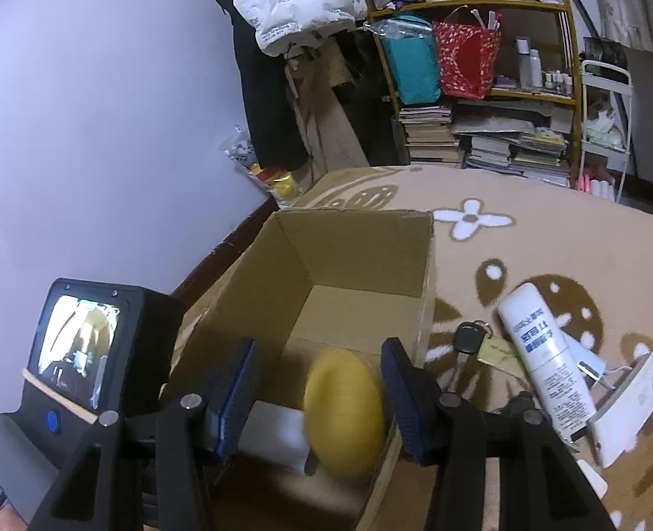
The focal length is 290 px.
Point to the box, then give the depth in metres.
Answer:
(359, 258), 0.273 metres

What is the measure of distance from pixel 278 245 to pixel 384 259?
3.87 inches

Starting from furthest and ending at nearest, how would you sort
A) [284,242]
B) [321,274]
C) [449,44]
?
[449,44] → [321,274] → [284,242]

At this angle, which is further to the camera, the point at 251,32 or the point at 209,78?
the point at 209,78

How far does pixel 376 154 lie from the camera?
1.110m

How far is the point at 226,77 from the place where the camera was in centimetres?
97.2

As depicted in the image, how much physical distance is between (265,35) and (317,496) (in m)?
0.898

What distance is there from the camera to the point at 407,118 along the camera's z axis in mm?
937

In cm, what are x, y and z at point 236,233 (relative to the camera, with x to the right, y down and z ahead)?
(-40.0, -14.4, 125.7)

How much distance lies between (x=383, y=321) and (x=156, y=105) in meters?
1.078

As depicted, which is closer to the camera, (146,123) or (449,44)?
(449,44)

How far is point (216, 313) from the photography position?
0.679 feet

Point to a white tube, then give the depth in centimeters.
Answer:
(543, 358), 17.2 centimeters

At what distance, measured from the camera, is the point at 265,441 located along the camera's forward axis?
197 mm

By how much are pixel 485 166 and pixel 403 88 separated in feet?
1.354

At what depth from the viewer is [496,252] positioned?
291mm

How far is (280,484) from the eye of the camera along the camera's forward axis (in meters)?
0.190

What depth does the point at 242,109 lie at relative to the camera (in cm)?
107.5

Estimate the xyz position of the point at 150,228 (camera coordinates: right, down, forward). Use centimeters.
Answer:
(-66.1, -14.1, 95.5)

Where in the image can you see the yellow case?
(344,421)
